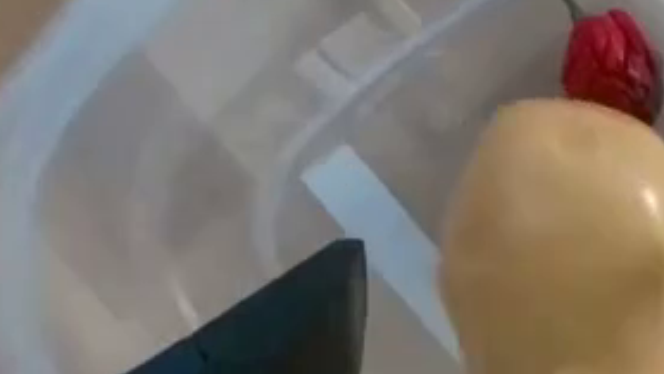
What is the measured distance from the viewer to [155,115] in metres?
0.17

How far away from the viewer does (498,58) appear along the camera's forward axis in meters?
0.15

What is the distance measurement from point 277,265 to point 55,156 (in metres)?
0.05

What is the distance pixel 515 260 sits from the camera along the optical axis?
106 millimetres

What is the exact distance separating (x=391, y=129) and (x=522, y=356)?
0.214ft

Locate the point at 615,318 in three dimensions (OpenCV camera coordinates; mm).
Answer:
(38, 18, 100)

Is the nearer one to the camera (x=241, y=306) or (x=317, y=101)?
(x=241, y=306)

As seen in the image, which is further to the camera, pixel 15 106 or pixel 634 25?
pixel 15 106

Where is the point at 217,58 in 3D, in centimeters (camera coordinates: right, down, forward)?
(-2.3, -2.7, 16.5)

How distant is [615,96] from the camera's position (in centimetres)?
14.0

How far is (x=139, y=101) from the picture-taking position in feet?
0.56

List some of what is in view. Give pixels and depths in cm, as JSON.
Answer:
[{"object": "tupperware", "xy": [127, 65], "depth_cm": 16.9}, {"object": "potato", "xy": [572, 267], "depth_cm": 10.2}]

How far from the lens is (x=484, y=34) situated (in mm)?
154

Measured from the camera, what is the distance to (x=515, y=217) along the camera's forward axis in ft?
0.34

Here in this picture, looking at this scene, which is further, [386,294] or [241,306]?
[386,294]

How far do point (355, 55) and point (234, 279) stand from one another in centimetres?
5.4

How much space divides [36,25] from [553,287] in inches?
4.86

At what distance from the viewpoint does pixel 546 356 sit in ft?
0.35
